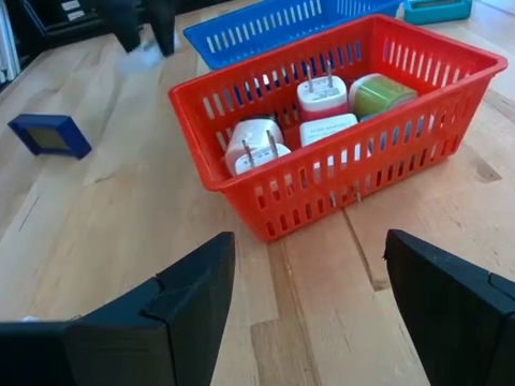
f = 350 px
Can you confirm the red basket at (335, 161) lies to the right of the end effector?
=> yep
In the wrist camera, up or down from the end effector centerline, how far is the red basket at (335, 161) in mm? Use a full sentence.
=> The up/down offset of the red basket at (335, 161) from the tool axis, in the end effector's frame, is 13 millimeters up.
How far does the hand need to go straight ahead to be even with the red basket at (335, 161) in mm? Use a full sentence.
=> Along the gripper's pointing direction, the red basket at (335, 161) lies ahead of the fingertips by 59 millimeters.
